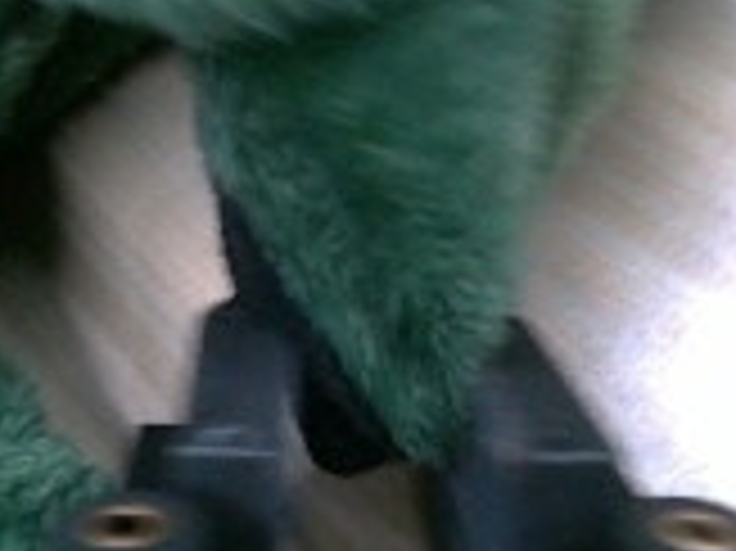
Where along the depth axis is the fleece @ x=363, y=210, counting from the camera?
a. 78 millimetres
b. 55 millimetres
a

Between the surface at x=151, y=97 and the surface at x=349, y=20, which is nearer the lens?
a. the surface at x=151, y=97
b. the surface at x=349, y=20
b

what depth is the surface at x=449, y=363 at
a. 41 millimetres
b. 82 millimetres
b

